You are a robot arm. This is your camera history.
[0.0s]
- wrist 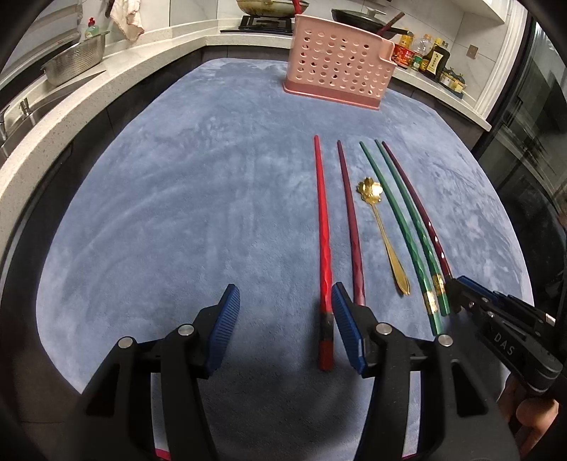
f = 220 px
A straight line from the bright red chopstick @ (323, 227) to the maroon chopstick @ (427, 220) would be 12.6 cm long.
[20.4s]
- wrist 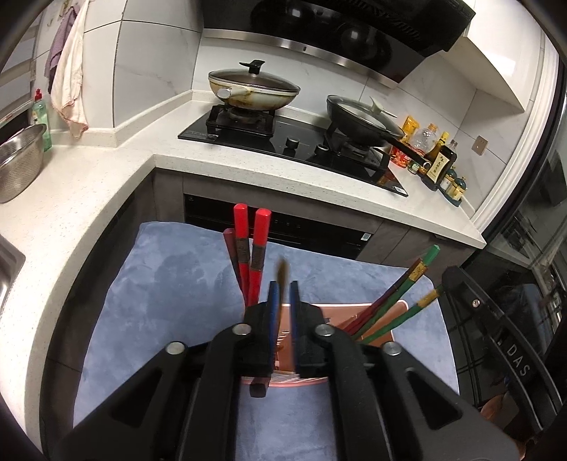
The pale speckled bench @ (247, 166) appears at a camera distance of 50.8 cm.
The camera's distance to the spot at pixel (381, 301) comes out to 19.8 cm.
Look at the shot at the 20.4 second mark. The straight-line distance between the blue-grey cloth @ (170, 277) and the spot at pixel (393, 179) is 76.2 cm.
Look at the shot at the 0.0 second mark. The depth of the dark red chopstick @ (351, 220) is 18.4 cm.
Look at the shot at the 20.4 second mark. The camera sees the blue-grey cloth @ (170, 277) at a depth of 31.6 cm.
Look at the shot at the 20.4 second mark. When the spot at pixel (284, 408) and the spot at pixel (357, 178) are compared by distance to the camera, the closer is the spot at pixel (284, 408).
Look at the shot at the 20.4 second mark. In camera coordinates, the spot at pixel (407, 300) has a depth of 41.1 cm.
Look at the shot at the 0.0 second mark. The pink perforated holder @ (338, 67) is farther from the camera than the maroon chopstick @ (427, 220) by 7.4 cm.
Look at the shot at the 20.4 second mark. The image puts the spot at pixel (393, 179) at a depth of 71.8 cm.
